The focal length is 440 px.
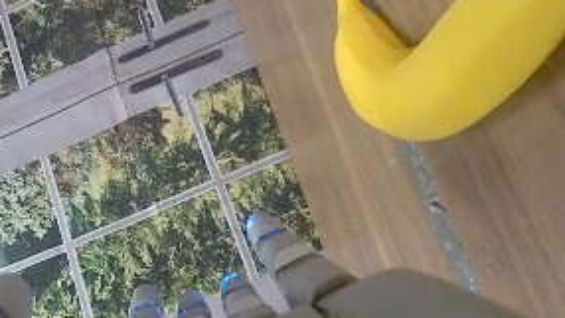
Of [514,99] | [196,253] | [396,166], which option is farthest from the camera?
[196,253]

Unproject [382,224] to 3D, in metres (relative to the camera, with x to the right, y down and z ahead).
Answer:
(0.068, 0.045, 0.343)

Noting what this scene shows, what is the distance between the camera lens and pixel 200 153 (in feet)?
1.759

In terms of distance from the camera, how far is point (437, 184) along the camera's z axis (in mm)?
260

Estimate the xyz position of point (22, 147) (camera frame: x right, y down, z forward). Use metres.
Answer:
(-0.329, -0.018, 0.513)

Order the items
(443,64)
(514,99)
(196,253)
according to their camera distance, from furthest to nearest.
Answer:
(196,253)
(514,99)
(443,64)

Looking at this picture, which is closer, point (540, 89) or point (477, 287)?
point (540, 89)

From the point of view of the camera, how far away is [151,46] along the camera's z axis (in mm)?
574

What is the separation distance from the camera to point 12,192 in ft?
1.613

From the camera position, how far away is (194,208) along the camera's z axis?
1.685 feet

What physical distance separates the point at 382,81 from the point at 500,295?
0.110 m

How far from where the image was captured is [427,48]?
0.181 m

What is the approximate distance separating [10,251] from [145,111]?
9.04 inches

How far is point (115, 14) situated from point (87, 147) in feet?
0.567

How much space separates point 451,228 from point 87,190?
0.405 metres

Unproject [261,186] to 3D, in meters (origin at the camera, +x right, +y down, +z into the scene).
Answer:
(-0.028, 0.031, 0.533)

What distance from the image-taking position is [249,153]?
1.783 feet

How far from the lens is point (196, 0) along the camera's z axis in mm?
601

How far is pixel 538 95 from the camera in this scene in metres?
0.185

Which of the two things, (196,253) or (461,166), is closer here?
(461,166)

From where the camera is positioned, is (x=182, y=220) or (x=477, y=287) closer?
(x=477, y=287)

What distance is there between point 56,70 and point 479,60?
1.752 ft

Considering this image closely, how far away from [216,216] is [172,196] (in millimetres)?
57
